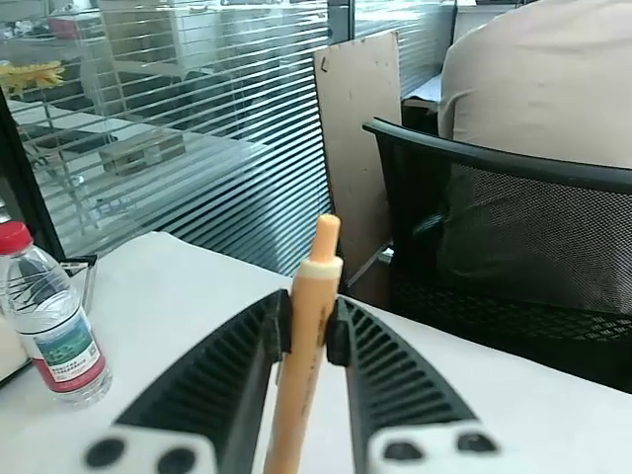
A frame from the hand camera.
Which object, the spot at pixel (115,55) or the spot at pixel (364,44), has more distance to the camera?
spot at pixel (364,44)
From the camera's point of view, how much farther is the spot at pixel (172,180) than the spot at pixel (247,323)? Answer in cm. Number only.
75.4
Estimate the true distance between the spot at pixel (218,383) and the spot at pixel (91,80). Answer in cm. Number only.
74.3
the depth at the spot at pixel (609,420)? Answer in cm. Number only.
45.1
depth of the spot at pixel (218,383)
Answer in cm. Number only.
9.6
